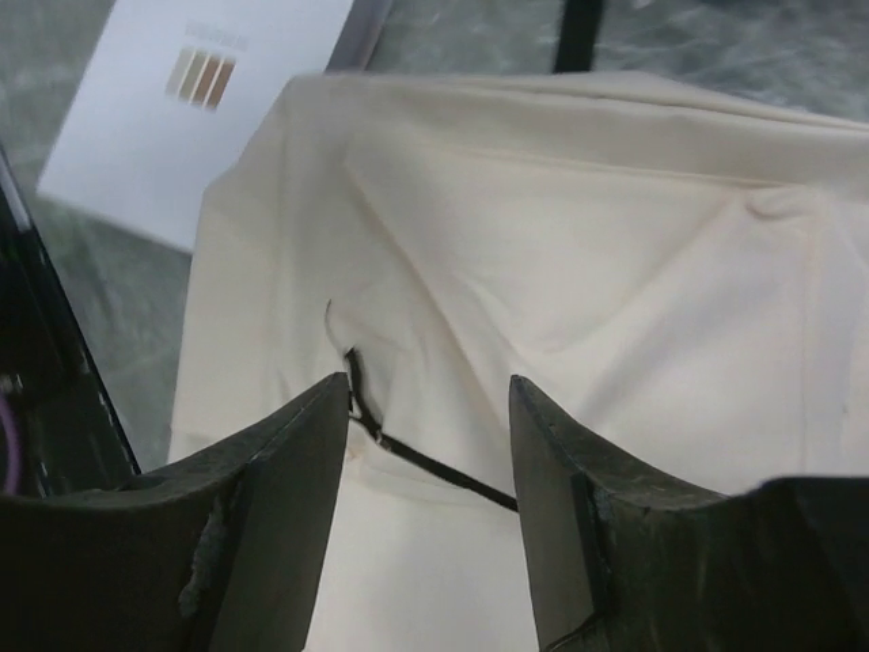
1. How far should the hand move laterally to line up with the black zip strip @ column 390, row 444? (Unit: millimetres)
Left 19 millimetres.
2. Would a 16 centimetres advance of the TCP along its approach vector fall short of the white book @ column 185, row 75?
Yep.
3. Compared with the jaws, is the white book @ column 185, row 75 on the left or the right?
Left.
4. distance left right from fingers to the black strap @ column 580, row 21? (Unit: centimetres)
Right 8.9 centimetres.
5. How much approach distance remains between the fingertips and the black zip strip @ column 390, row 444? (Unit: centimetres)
Approx. 2.7 centimetres.
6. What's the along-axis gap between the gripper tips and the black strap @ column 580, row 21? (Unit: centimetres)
Approx. 28.5 centimetres.
